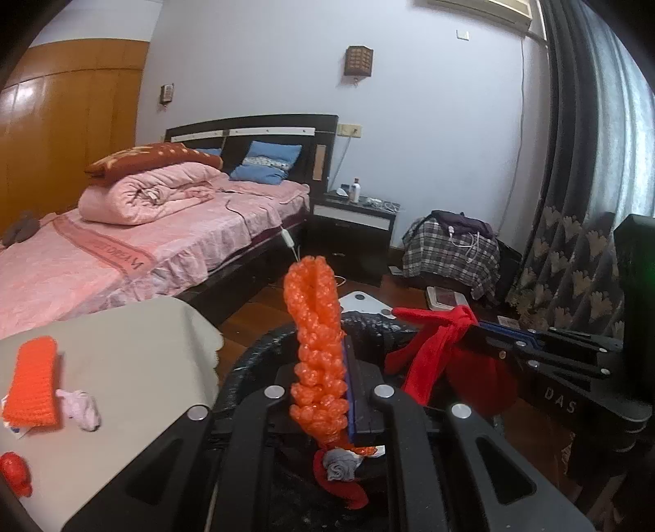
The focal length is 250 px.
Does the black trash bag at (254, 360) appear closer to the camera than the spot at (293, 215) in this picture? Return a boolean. true
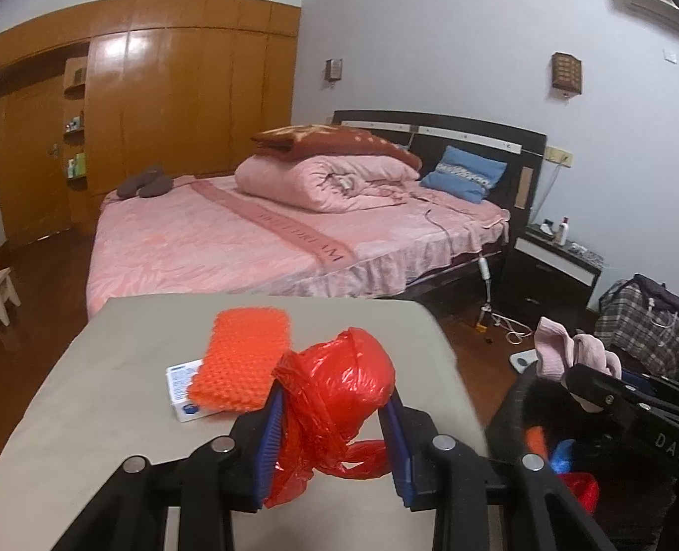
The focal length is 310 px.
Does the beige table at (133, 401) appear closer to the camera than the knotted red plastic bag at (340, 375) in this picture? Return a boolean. false
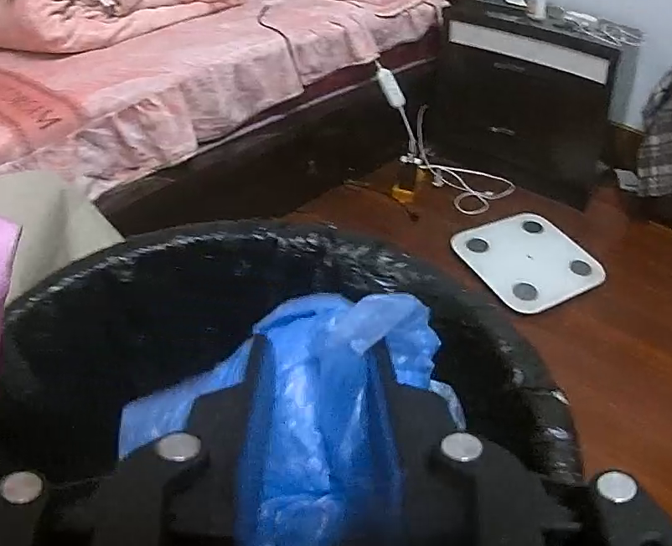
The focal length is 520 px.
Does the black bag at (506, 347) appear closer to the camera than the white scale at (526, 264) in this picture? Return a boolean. true
